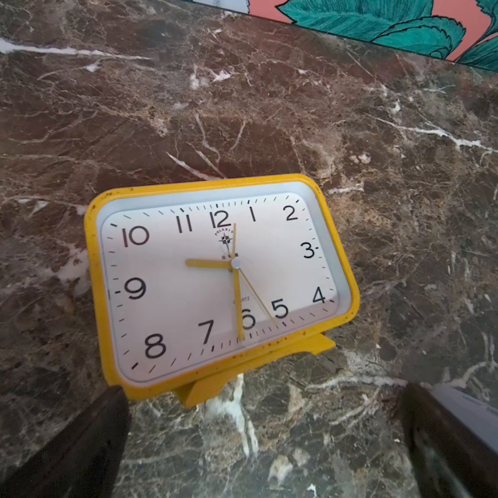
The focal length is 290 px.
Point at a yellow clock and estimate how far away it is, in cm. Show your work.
Location: (221, 273)
Endpoints: (94, 304), (352, 273)
Apparent size = sqrt((352 - 94)^2 + (304 - 273)^2) = 260 px
Real size: about 14.4 cm
Depth = focal length * real size / apparent size = 290 * 14.4 / 260 = 16.1 cm
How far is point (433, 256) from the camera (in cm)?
28.4
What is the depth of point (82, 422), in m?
0.077
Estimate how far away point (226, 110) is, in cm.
25.6
